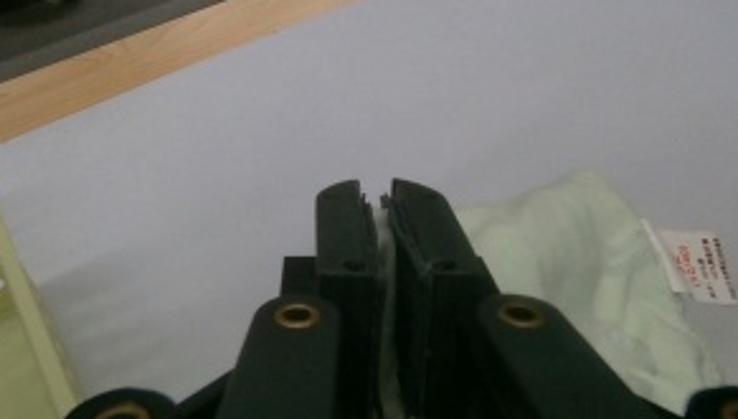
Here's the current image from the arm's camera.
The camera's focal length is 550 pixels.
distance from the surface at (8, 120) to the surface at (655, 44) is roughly 0.465 meters
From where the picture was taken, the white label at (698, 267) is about 0.289 meters away.
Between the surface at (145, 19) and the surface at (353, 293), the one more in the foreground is the surface at (353, 293).
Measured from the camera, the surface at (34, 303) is 0.166 meters away.
